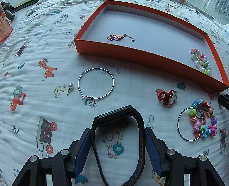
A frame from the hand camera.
* **the black wristband at <141, 138> ↔ the orange tray at <129, 54> distance (inches):** 4.5
* **the spot at pixel <28, 123> ↔ the spot at pixel <169, 150> distance (inches):** 6.8
* **the spot at pixel <173, 88> ↔ the spot at pixel <39, 70> distance (inches):** 8.7
* **the spot at pixel <142, 35> ↔ the spot at pixel <145, 5> distance (inches):** 7.9
* **the black wristband at <141, 138> vs the orange tray at <129, 54> farther:** orange tray
* **estimated depth of the spot at pixel <145, 5> (inches):** 11.4
* **camera distance the spot at pixel <142, 35> minus the spot at pixel <212, 127> (inches):** 3.1
* **sensor-to-spot at pixel <28, 123> distance (inches):** 4.9
